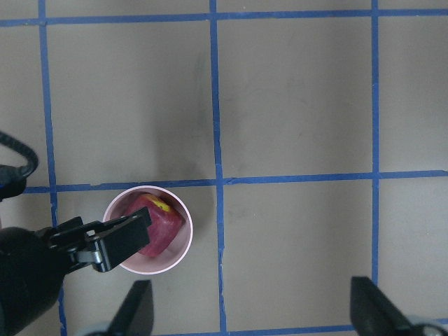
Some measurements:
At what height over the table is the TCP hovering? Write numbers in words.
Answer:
thirteen inches
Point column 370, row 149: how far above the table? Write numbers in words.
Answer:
zero inches
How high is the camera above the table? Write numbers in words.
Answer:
nineteen inches
